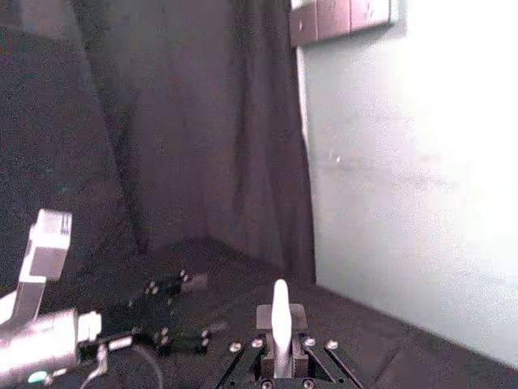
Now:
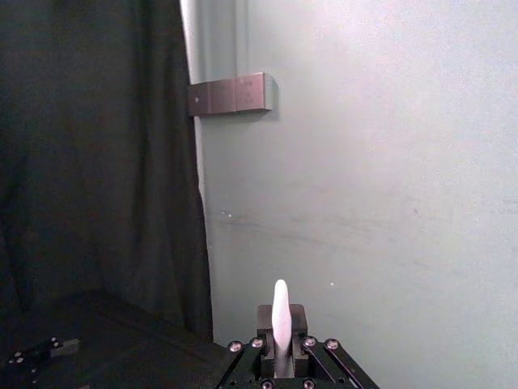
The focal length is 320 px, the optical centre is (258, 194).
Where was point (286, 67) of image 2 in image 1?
out of view
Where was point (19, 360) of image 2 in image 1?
[154, 291]
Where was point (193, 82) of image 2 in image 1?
[295, 6]
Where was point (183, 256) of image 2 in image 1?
[286, 205]
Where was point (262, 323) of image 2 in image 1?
on the gripper
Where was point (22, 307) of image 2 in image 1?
[139, 249]
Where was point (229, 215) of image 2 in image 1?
[337, 160]
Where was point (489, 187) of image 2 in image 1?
out of view
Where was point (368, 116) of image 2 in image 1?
out of view
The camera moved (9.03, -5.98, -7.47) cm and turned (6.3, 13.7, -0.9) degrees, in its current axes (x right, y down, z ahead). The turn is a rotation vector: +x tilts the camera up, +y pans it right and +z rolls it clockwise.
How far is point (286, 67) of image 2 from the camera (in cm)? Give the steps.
Same point in image 1: out of view, so can't triangulate
Depth ≈ 77.1 cm
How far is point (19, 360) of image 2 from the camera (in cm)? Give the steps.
Same point in image 1: (154, 291)
Lens distortion: small
Corrected for the turn = (154, 291) rotated by (-6.3, -13.7, 0.9) degrees = (51, 343)
Parallax in x = 51 − 19 = 32 px
Pixels from centre = 51 − 258 = -207 px
Depth = (focal length × move right − pixels from centre × move ahead) / parallax = (320 × 9.03 − (-207) × (-7.47)) / 32 = (2889.6 − 1546.29) / 32 = 1343.31 / 32 = 42.0 cm
